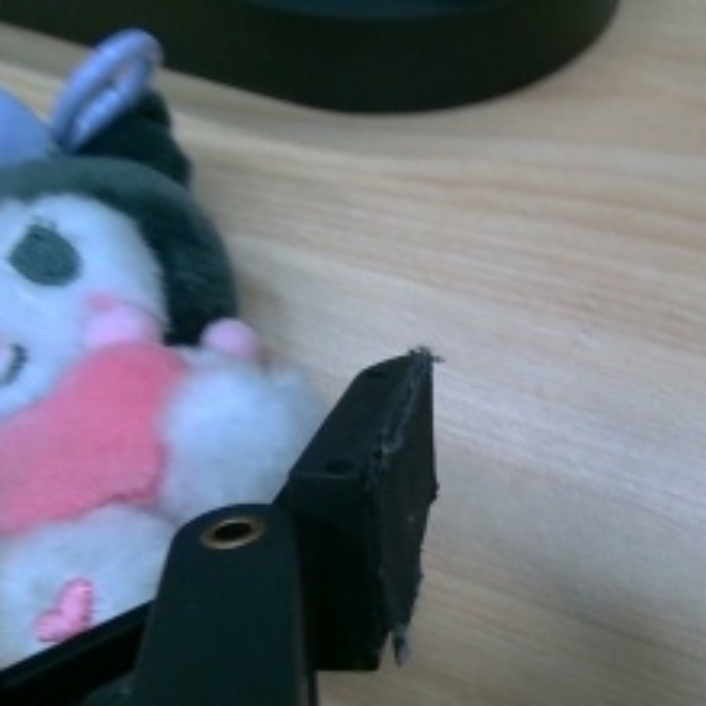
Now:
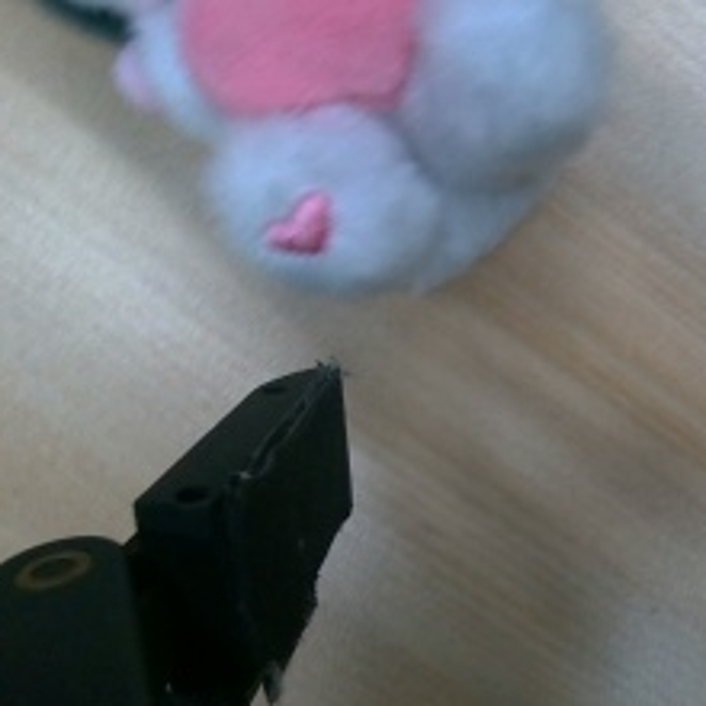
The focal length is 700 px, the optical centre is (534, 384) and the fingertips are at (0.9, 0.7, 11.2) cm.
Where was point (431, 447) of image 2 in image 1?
out of view
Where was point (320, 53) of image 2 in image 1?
[83, 469]
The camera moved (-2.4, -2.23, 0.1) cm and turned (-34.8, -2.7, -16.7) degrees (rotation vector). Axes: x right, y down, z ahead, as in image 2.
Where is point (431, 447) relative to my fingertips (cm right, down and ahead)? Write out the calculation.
In image 1: out of view, so can't triangulate
Estimated depth ≈ 12.8 cm
Right of the camera = (x - centre x) · depth / focal length = (431 - 534) · 12.8 / 700 = -1.9 cm
Down from the camera = (y - centre y) · depth / focal length = (447 - 384) · 12.8 / 700 = 1.2 cm
From the fingertips = (right, down, depth) - fingertips = (-1.9, 1.2, 12.8) - (0.9, 0.7, 11.2) = (-2.8, 0.5, 1.6) cm
Between the fingers? maybe
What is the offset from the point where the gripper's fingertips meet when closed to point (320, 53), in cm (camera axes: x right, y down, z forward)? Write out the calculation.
In image 1: (83, 469)
Lens distortion: small
With the camera's turn undone = (83, 469) rotated by (34.8, 2.7, 16.7) degrees = (113, -138)
Shift in x = 113 - 320 = -207 px
Pixels from centre = 113 - 534 = -421 px
Depth = (focal length · move right - pixels from centre · move ahead) / shift = (700 · (-2.4) - (-421) · 0.1) / (-207) = (-1680 - (-42.1)) / (-207) = -1637.9 / (-207) = 7.9 cm
Right of the camera = (x - centre x) · depth / focal length = (320 - 534) · 7.9 / 700 = -2.4 cm
Down from the camera = (y - centre y) · depth / focal length = (53 - 384) · 7.9 / 700 = -3.7 cm
From the fingertips = (right, down, depth) - fingertips = (-2.4, -3.7, 7.9) - (0.9, 0.7, 11.2) = (-3.3, -4.4, -3.3) cm
Between the fingers? no
